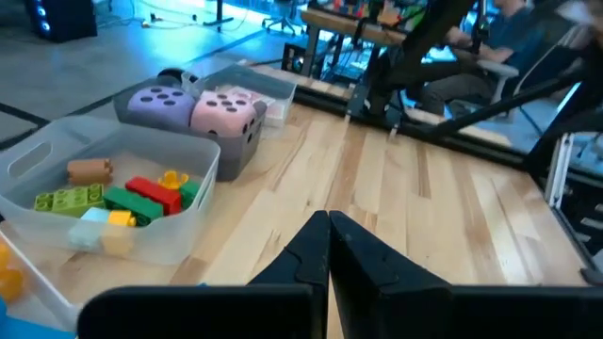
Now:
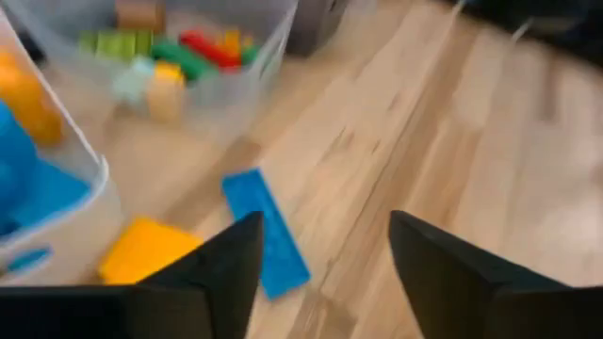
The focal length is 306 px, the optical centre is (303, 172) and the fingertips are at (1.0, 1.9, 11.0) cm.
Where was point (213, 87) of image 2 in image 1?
[160, 225]
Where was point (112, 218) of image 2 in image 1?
out of view
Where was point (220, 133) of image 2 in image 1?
[168, 257]
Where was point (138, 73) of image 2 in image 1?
[95, 225]
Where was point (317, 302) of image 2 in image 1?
out of view
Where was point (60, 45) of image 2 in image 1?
[18, 209]
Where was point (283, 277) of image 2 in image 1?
out of view
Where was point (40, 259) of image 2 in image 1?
out of view
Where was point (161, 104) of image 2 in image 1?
[115, 245]
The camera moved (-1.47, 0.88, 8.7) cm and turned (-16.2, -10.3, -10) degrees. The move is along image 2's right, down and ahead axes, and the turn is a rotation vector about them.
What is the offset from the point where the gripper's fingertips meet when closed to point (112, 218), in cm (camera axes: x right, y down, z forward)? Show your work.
Same point in image 1: out of view, so can't triangulate
Depth by eye ≈ 19.9 cm
Right of the camera = (x - centre x) × depth / focal length = (112 - 303) × 19.9 / 306 = -12.4 cm
Down from the camera = (y - centre y) × depth / focal length = (218 - 172) × 19.9 / 306 = 3.0 cm
Offset = (right, down, depth) - fingertips = (-12.4, 3.0, 19.9) - (1.0, 1.9, 11.0) = (-13.4, 1.1, 8.9) cm
Would the fingertips close on that exact spot? no
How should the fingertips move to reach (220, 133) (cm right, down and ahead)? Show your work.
Same point in image 1: (168, 257)
Lens distortion: small, but the point shifts too little to triangulate reliably
Depth by eye ≈ 27.0 cm
Right of the camera = (x - centre x) × depth / focal length = (220 - 303) × 27.0 / 306 = -7.3 cm
Down from the camera = (y - centre y) × depth / focal length = (133 - 172) × 27.0 / 306 = -3.4 cm
Offset = (right, down, depth) - fingertips = (-7.3, -3.4, 27.0) - (1.0, 1.9, 11.0) = (-8.3, -5.3, 16.0) cm
Would the fingertips close on that exact spot? no
